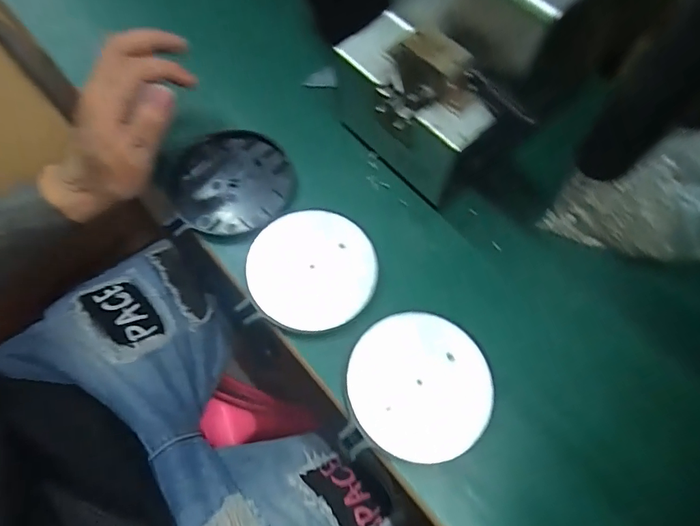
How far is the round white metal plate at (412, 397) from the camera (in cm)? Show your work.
Edge pixels: (420, 311), (420, 464)
Physical size ≈ 10.3 cm
Apparent size = 464 - 311 = 153 px
Focal length ≈ 440 px
Distance from the camera = focal length × physical size / apparent size = 440 × 10.3 / 153 = 29.6 cm
